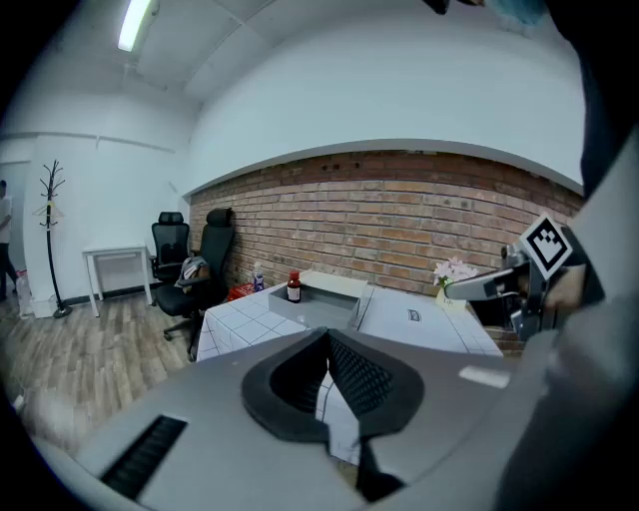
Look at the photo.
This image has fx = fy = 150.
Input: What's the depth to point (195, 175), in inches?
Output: The camera is 56.0 in from point (195, 175).
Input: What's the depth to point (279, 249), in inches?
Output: The camera is 39.9 in from point (279, 249).
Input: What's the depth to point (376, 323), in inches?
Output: The camera is 16.0 in from point (376, 323).
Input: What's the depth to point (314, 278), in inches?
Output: The camera is 21.6 in from point (314, 278).
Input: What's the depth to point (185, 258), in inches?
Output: The camera is 69.0 in from point (185, 258).
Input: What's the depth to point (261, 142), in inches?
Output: The camera is 33.3 in from point (261, 142).
